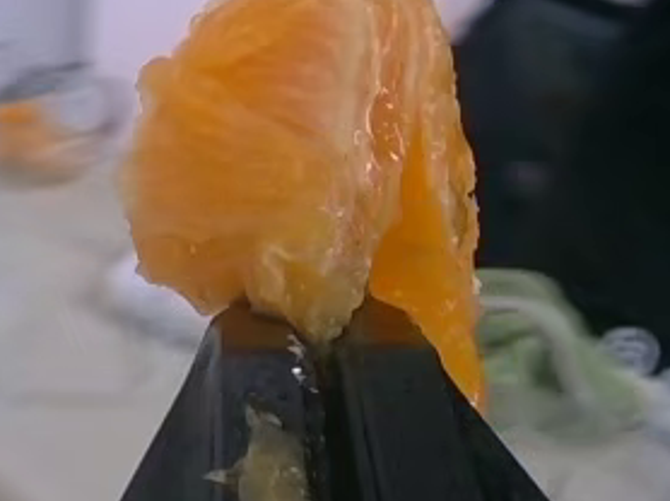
Operator: Depth to point (x=316, y=364), please. Answer in centimeters. Digits only.
Robot: 8.6
Operator: Work out how far point (x=189, y=393) is from the camera's viewpoint. Answer in centimeters. Digits only.
Robot: 7.8
Operator: Looking at this photo, what's the depth of the orange segment located at (x=309, y=169)? Answer in centimeters. Digits only.
Robot: 9.3
